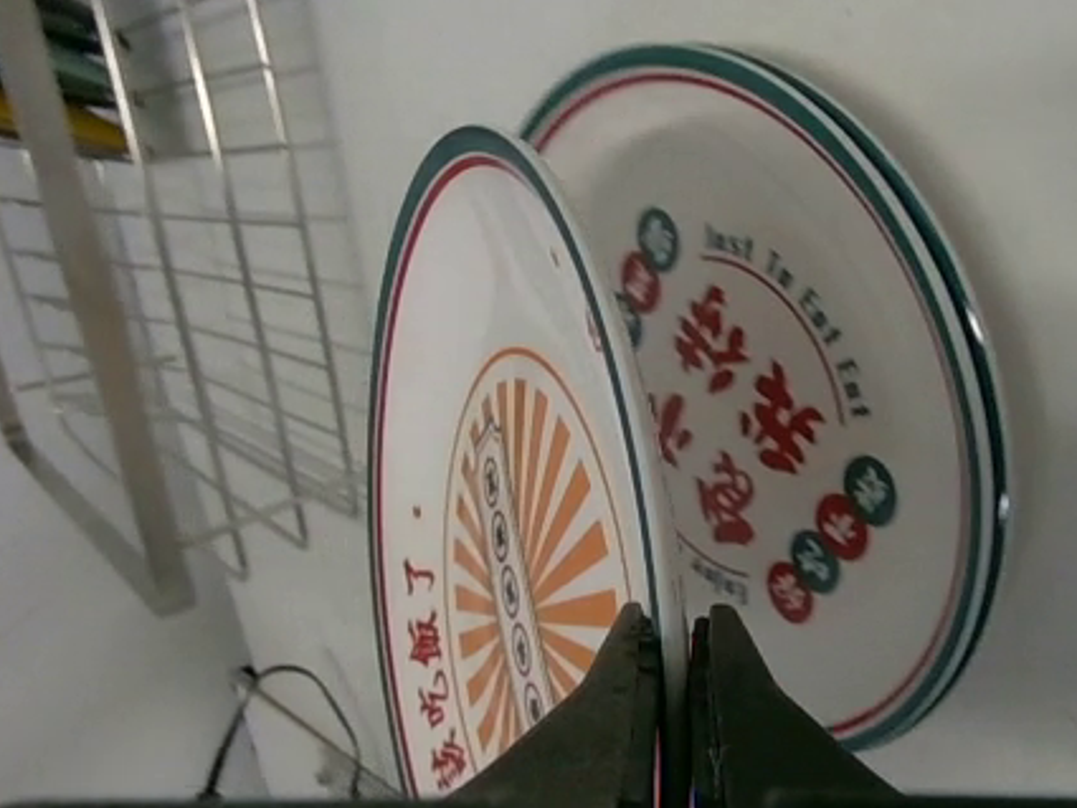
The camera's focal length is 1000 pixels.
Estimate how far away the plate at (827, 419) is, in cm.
20.8
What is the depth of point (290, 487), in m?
0.578
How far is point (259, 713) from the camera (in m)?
0.818
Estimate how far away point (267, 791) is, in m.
0.911
